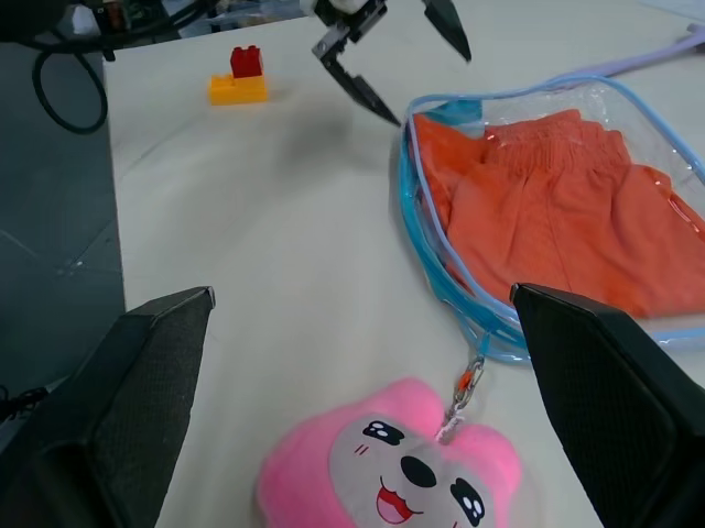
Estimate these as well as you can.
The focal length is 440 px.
Q1. Please report the distance between the lens and the toy bricks seen at (239, 77). Answer in cm. Number only.
A1. 44.2

Q2. Tell me how far it is between the surface at (321, 356) and the toy bricks seen at (239, 77). Answer in cm. Number only.
A2. 32.4

Q3. What is the distance between the camera and the surface at (578, 154) (cm)? Number only.
A3. 32.9

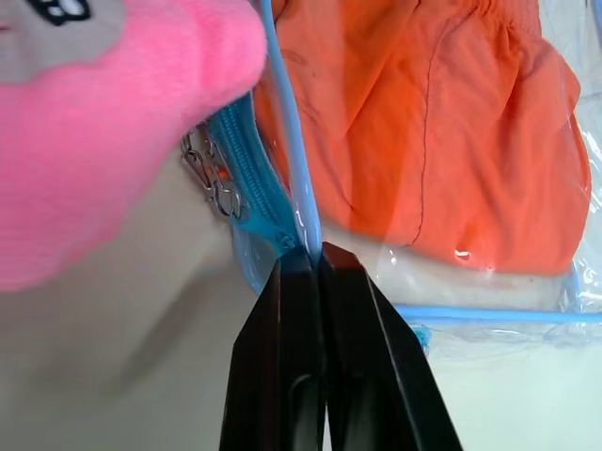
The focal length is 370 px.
Q4. Please report the distance between the lens and the pouch seen at (303, 225). Answer in cm. Number only.
A4. 9.3

Q5. Tell me how far it is between the surface at (93, 232) and the pouch seen at (303, 225). Answer in cm. Number only.
A5. 4.6

Q6. What is the distance between the camera and the surface at (376, 209) (cm)? Number only.
A6. 12.2

